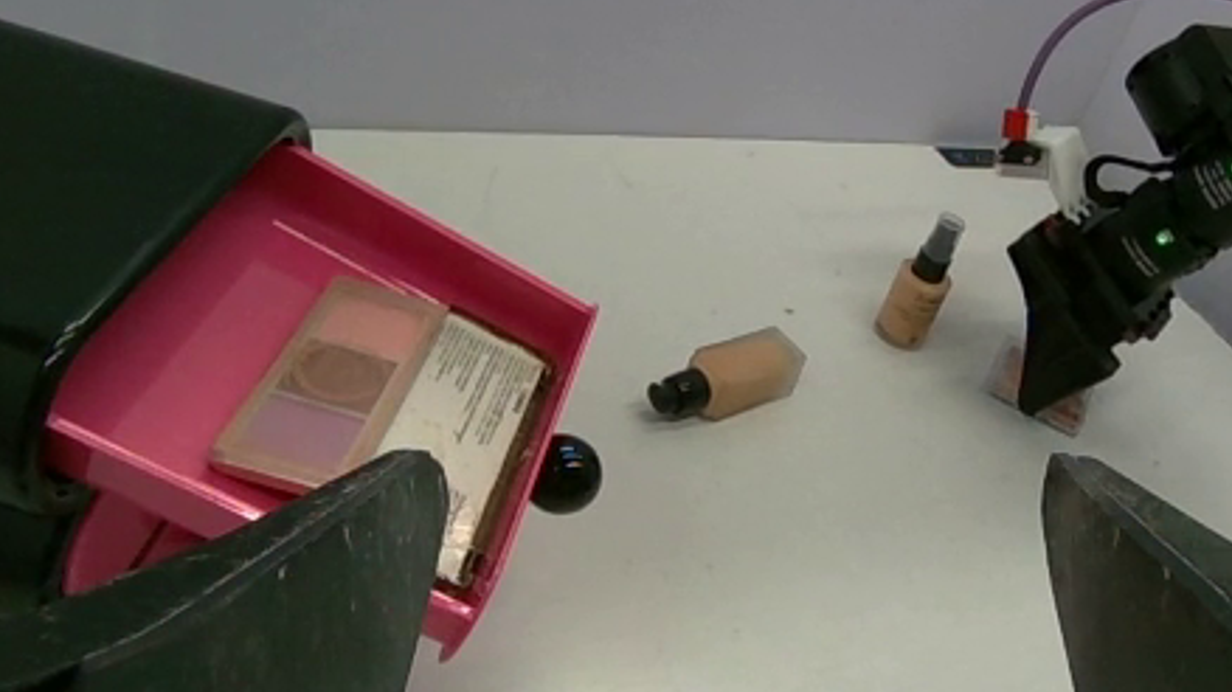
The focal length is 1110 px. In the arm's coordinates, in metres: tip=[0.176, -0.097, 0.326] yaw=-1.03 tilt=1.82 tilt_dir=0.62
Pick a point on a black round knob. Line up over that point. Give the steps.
Black round knob: pixel (569, 476)
Where the gripper would land: below the picture
Offset right in the picture ≈ -0.014 m
Offset up in the picture ≈ 0.198 m
Picture right, in the arm's axes = (cos(yaw), sin(yaw)) = (cos(-1.03), sin(-1.03)) = (0.515, -0.857)
Picture up, in the arm's axes = (-sin(yaw), cos(yaw)) = (0.857, 0.515)
Move = offset right · picture right + offset up · picture up = -0.014 · (0.515, -0.857) + 0.198 · (0.857, 0.515) = (0.162, 0.114) m
New position = tip + move = (0.176, -0.097) + (0.162, 0.114) = (0.338, 0.017) m
Length of the move = √(0.162² + 0.114²) = 0.198 m
Already lined up (within 0.02 m)? 0.198 ≥ 0.02, so no
